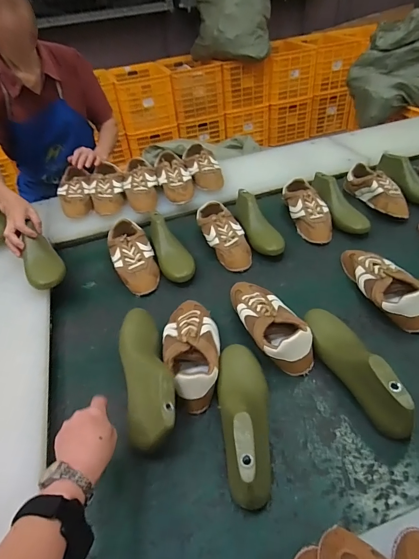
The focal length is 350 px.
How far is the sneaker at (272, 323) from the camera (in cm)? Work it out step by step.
Edge pixels: (231, 286), (313, 365)
Real size parallel to the image plane ≈ 22.0 cm
Apparent size = √((313 − 231)² + (365 − 286)²) = 114 px
Distance from the camera = focal length × real size / apparent size = 350 × 22.0 / 114 = 67.5 cm
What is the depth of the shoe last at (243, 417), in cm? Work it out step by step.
Edge pixels: (240, 344), (247, 510)
Real size parallel to the image plane ≈ 25.3 cm
Apparent size = √((247 − 240)² + (510 − 344)²) = 166 px
Distance from the camera = focal length × real size / apparent size = 350 × 25.3 / 166 = 53.3 cm
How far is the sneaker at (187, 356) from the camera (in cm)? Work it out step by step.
Edge pixels: (191, 300), (191, 414)
Real size parallel to the image plane ≈ 21.2 cm
Apparent size = 414 − 300 = 114 px
Distance from the camera = focal length × real size / apparent size = 350 × 21.2 / 114 = 65.1 cm
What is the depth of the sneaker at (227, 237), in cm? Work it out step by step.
Edge pixels: (204, 204), (247, 270)
Real size parallel to the image plane ≈ 20.4 cm
Apparent size = √((247 − 204)² + (270 − 204)²) = 79 px
Distance from the camera = focal length × real size / apparent size = 350 × 20.4 / 79 = 90.4 cm
